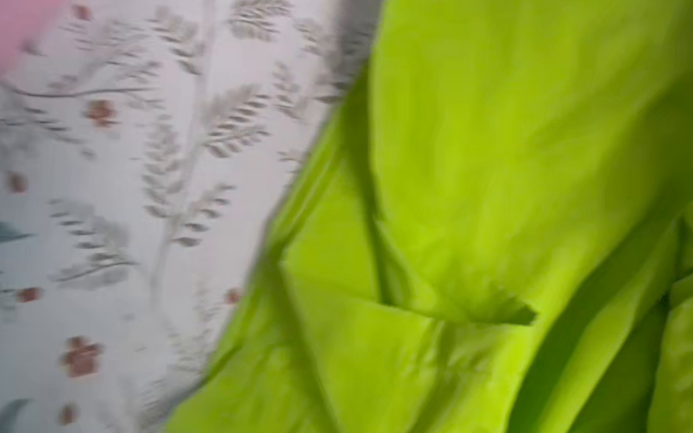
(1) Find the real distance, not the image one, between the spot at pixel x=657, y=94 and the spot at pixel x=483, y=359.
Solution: 14.1 centimetres
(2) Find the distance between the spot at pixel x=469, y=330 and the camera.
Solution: 21.4 centimetres
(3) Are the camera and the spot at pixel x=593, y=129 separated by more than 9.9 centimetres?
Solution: yes
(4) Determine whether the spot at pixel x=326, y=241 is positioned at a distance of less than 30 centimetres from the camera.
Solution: yes
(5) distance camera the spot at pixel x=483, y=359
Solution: 20.6 centimetres
